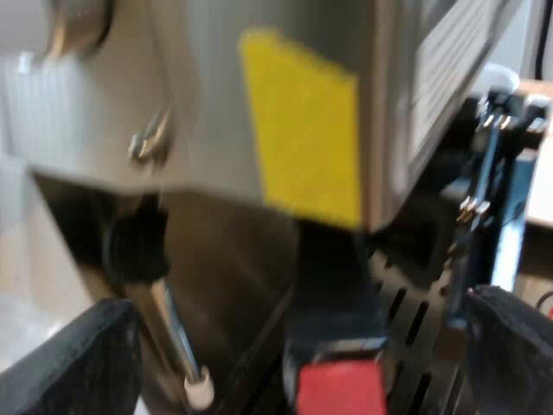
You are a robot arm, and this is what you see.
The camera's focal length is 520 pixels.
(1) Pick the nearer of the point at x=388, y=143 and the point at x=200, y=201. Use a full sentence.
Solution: Looking at the point at x=388, y=143 and the point at x=200, y=201, what sits nearer the lens is the point at x=388, y=143.
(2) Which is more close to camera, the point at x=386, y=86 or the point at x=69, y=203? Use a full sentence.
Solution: Between the point at x=69, y=203 and the point at x=386, y=86, the nearer to the camera turns out to be the point at x=386, y=86.
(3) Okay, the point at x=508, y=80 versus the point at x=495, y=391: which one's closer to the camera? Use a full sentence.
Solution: Of the point at x=508, y=80 and the point at x=495, y=391, the camera is closer to the point at x=495, y=391.
